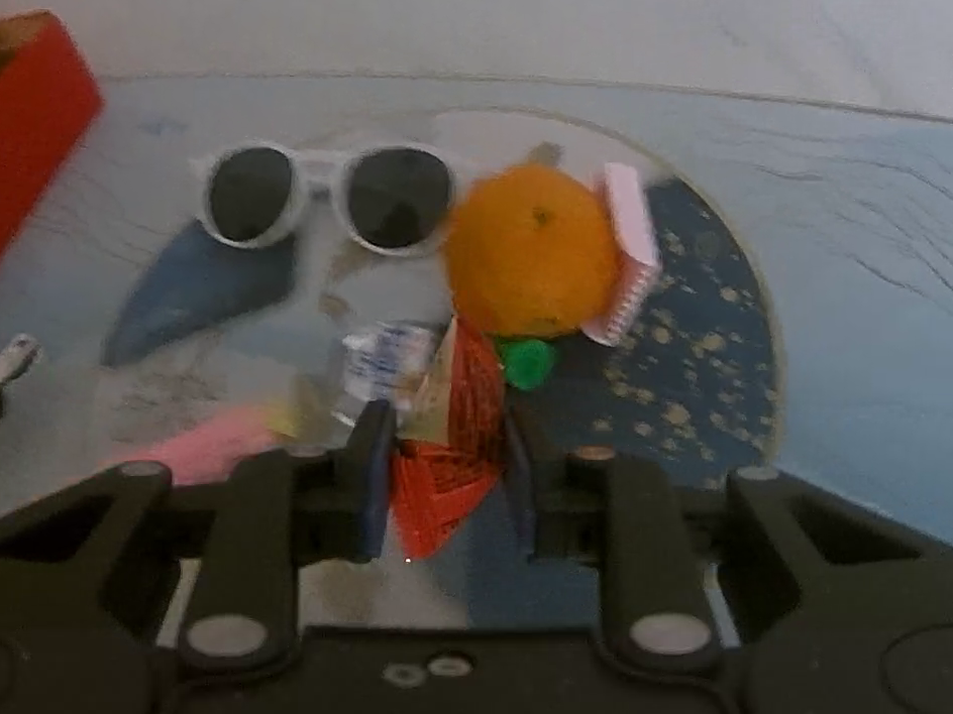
The orange ball is roughly 5 cm across.
